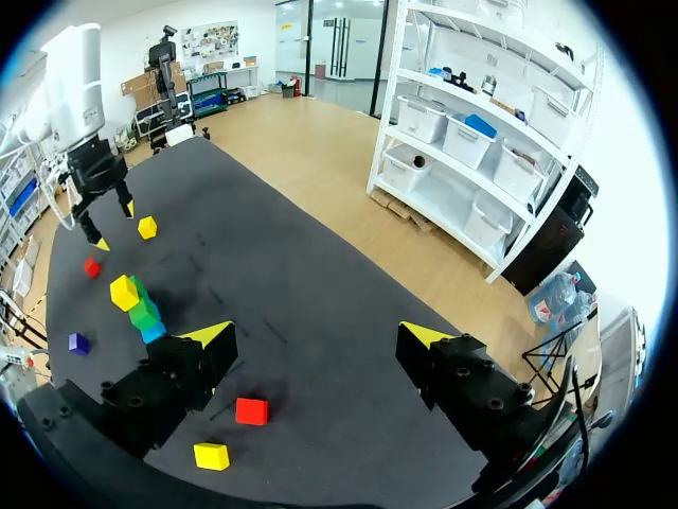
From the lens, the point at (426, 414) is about 21 cm away.
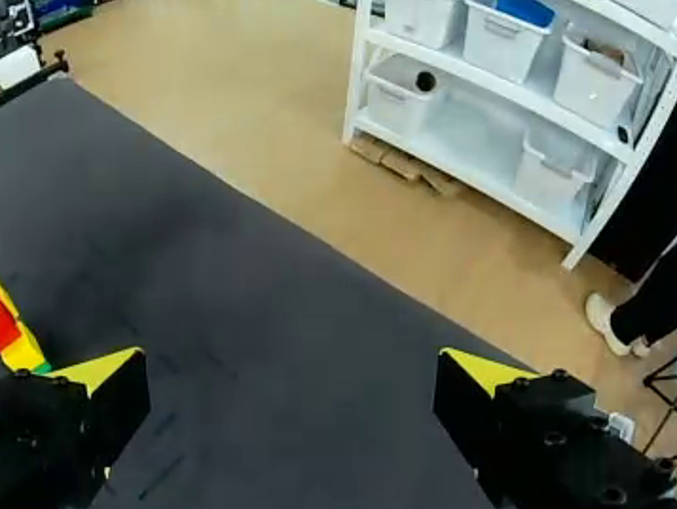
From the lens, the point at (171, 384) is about 34 cm away.
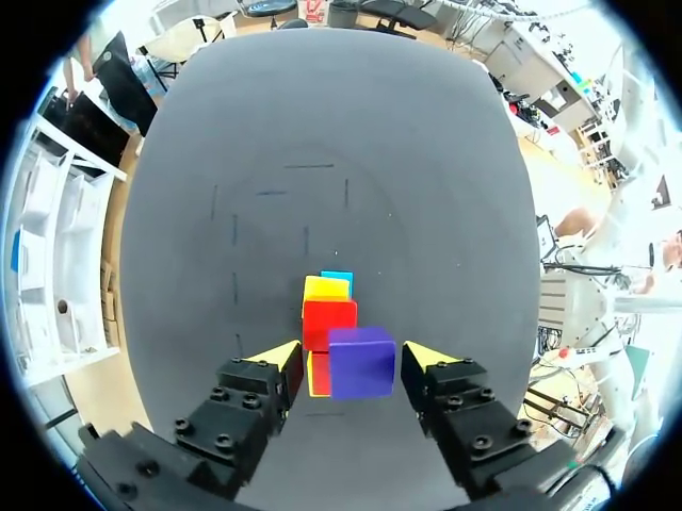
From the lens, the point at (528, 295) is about 28 cm away.
